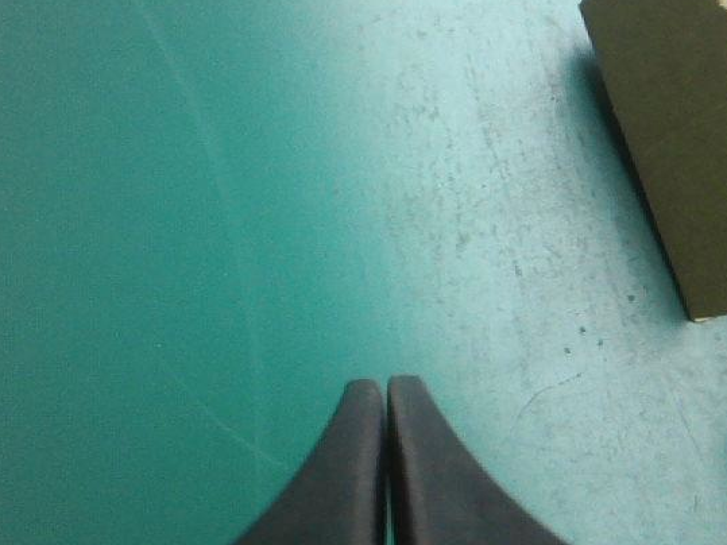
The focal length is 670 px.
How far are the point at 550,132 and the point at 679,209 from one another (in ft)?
0.269

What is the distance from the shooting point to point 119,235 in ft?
1.275

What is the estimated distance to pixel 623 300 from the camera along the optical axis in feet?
1.127

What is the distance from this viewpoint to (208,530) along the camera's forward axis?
1.136 feet

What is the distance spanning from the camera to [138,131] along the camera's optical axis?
0.402 meters

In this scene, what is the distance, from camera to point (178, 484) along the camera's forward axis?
13.90 inches

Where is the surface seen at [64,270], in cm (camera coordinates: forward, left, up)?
(38.8, 17.1, 0.1)

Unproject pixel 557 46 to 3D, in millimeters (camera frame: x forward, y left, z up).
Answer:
(378, -111, 130)

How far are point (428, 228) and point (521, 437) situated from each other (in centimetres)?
11.9

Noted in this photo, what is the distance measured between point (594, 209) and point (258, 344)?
0.639ft

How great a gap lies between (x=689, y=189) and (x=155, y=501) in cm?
30.5

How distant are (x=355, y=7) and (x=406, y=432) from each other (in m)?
0.356

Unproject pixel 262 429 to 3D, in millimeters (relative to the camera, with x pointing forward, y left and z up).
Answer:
(354, 53, -82)

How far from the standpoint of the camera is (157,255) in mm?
383

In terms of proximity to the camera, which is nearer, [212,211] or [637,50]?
[637,50]

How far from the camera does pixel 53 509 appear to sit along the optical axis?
0.359 meters

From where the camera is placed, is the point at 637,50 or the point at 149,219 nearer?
the point at 637,50

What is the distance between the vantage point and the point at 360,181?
37.7cm

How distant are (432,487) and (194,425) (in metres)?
0.299

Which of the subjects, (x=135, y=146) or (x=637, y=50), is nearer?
(x=637, y=50)

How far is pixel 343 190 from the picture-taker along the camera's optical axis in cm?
37.7
